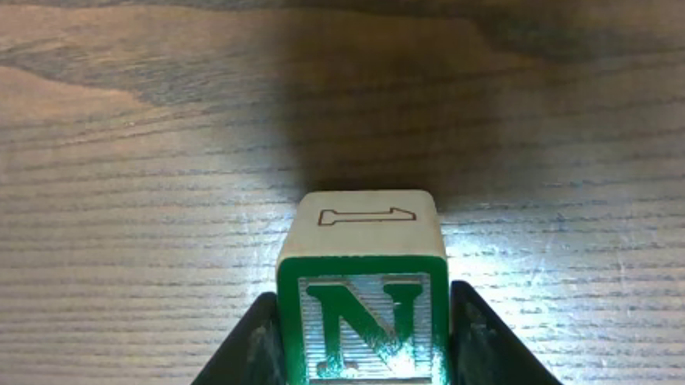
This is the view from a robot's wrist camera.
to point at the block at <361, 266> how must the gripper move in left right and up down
Right 0.1 inches, up 0.6 inches
